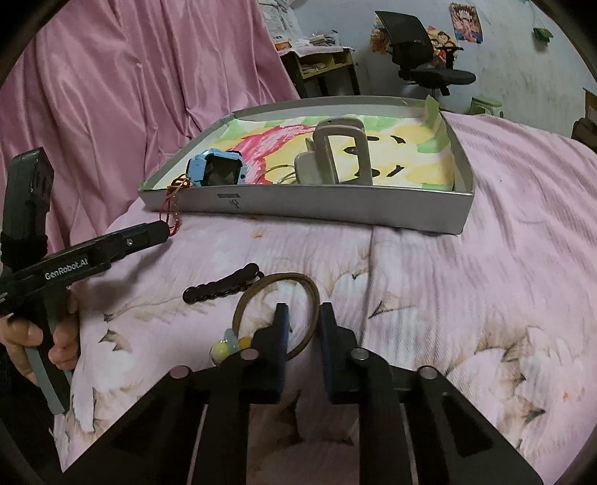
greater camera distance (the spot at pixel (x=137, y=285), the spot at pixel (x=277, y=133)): the spot at pixel (x=277, y=133)
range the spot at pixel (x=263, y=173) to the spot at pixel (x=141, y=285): 0.16 metres
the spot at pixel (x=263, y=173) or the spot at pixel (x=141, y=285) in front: the spot at pixel (x=141, y=285)
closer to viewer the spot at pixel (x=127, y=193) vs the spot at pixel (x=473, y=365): the spot at pixel (x=473, y=365)
